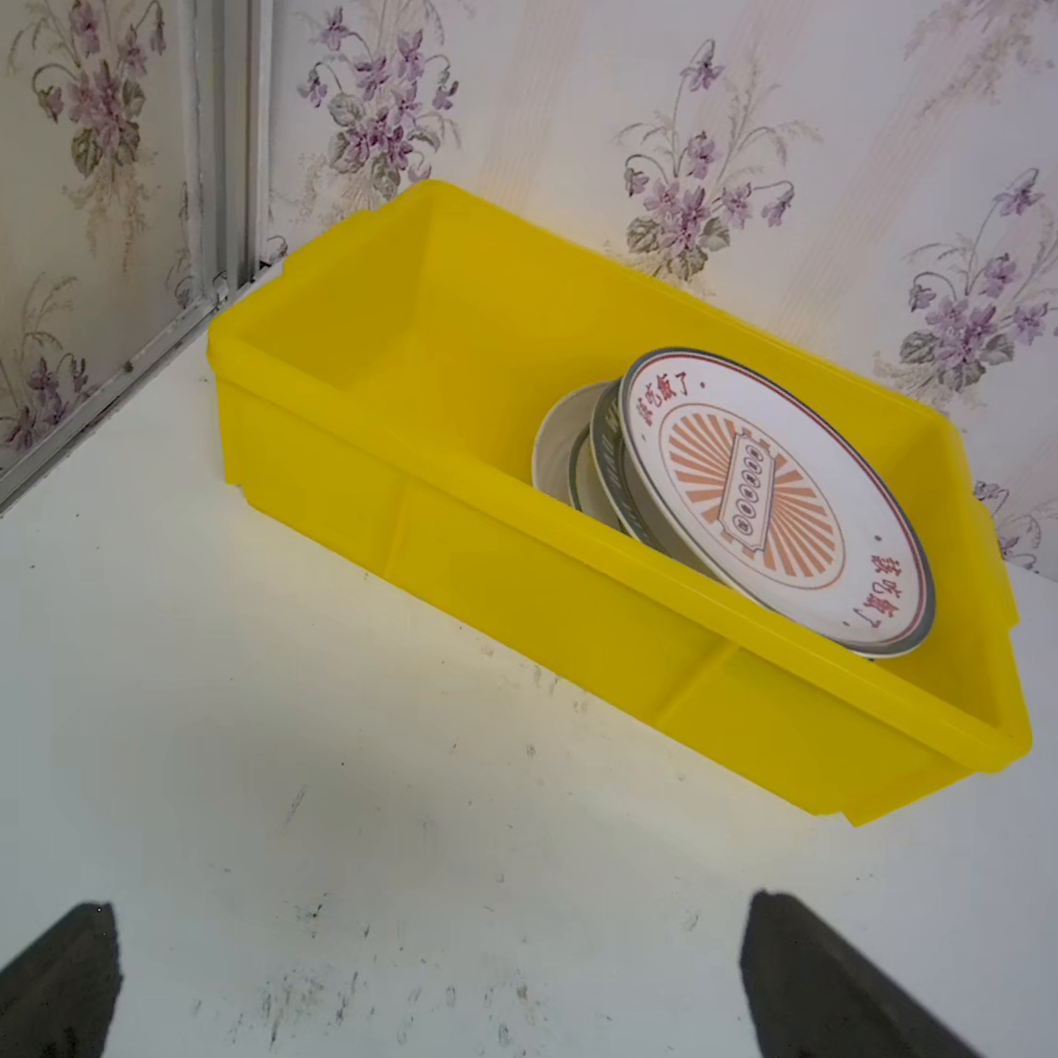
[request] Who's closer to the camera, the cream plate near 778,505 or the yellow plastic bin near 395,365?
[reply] the cream plate
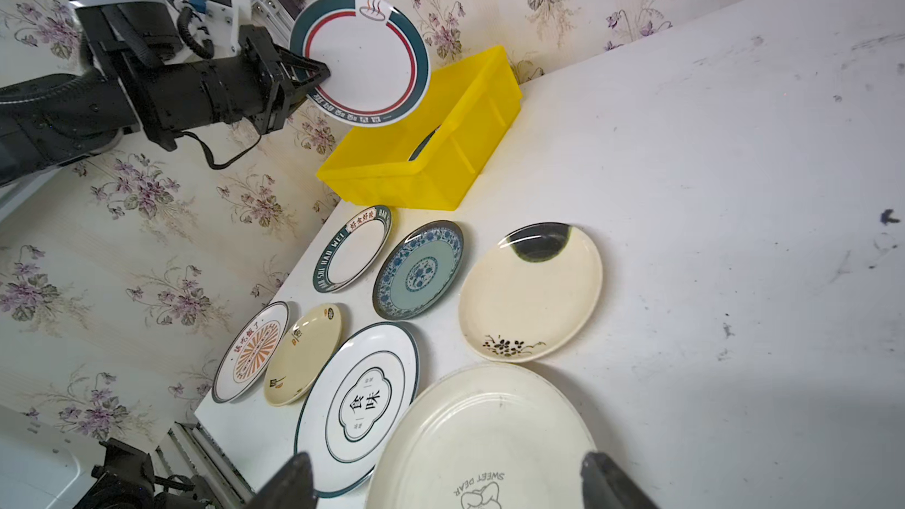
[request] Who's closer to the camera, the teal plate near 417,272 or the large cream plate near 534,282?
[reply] the large cream plate
